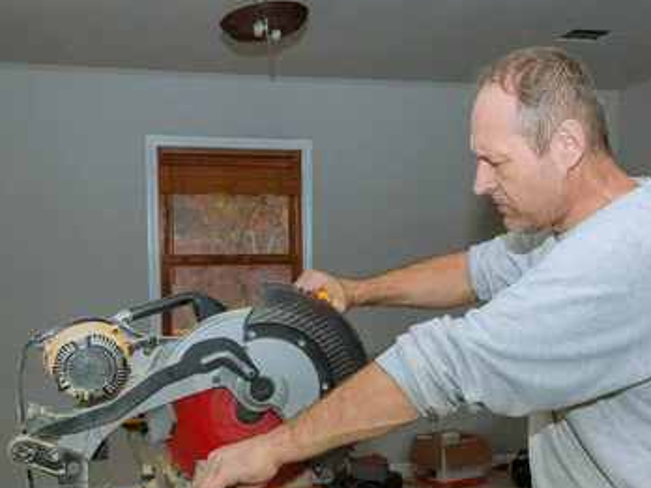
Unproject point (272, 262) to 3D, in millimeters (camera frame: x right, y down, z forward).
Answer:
(-317, 115, 5360)

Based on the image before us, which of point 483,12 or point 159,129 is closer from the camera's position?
point 483,12

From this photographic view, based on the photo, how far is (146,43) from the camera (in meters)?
4.50

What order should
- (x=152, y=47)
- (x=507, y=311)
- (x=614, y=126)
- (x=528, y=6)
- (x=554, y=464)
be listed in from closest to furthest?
(x=507, y=311) < (x=554, y=464) < (x=528, y=6) < (x=152, y=47) < (x=614, y=126)

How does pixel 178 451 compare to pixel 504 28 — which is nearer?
pixel 178 451

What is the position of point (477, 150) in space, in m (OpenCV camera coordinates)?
(0.23, -0.14, 1.34)

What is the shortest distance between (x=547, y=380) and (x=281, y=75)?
14.3 ft

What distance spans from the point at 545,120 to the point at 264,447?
0.64 meters

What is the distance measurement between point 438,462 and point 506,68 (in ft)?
13.6

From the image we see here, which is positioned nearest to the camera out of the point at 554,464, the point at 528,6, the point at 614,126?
the point at 554,464

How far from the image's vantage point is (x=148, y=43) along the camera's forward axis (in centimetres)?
450

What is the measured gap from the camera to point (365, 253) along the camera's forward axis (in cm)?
543

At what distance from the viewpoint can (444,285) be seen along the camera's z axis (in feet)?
6.37

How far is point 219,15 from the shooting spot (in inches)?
156

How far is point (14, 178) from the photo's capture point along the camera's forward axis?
504 centimetres

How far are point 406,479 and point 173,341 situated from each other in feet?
13.5

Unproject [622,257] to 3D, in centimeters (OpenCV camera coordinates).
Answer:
(40, 2, 116)

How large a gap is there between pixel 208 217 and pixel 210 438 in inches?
149

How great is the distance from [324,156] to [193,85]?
34.0 inches

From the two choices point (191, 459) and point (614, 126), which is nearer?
point (191, 459)

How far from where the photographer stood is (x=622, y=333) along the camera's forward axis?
1.15 m

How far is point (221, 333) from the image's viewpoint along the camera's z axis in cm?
155

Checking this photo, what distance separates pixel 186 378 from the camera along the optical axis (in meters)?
1.52
